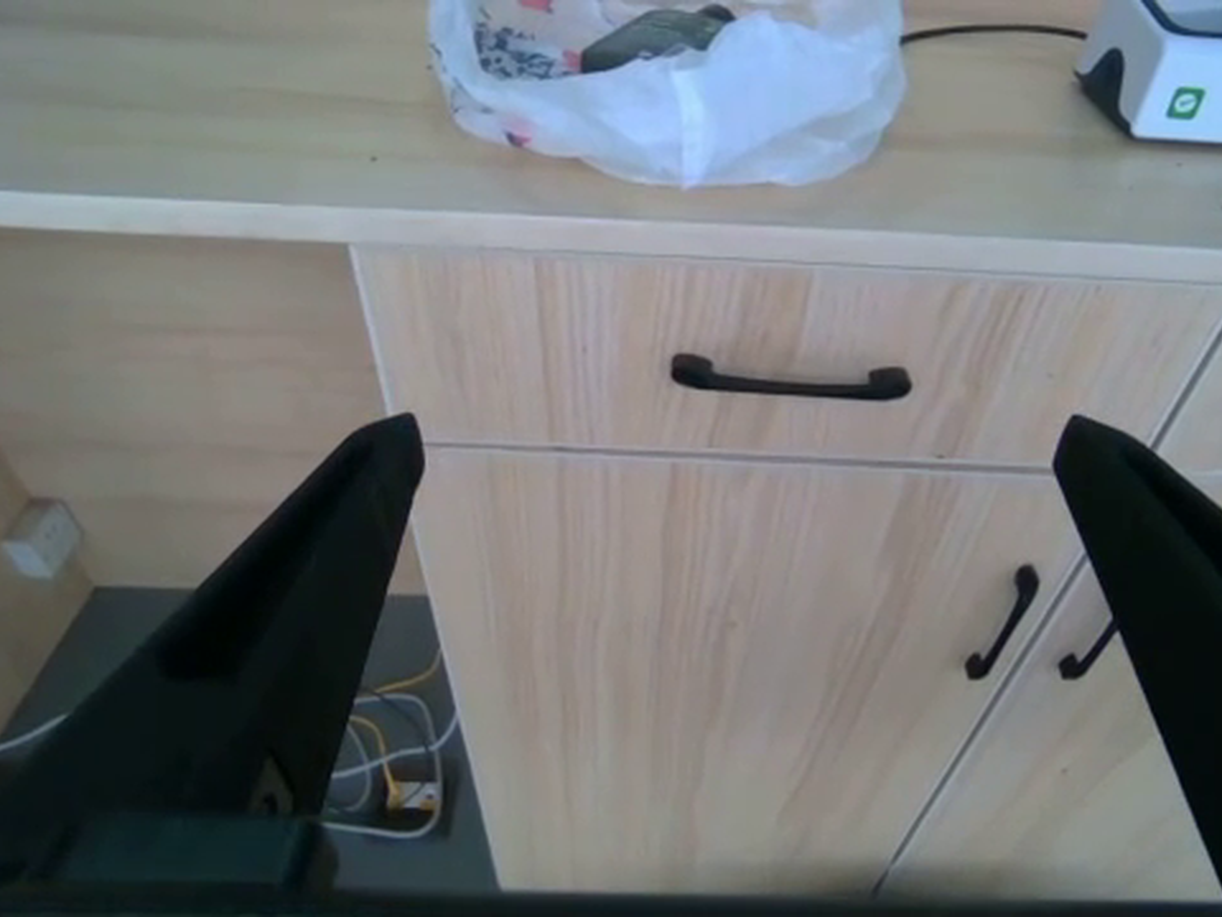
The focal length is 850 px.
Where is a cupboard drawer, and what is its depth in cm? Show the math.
Location: (787, 357)
Edge pixels: (376, 341), (1182, 381)
Span in the image = sqrt((1182 - 376)**2 + (381 - 341)**2) = 807 px
True span ~ 44.3 cm
Depth = focal length * true span / span in the image = 850 * 44.3 / 807 = 46.7 cm
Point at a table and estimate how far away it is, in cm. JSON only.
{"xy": [176, 128], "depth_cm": 44.9}
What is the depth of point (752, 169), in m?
0.420
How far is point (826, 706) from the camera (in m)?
0.708
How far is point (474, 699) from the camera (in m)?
0.698
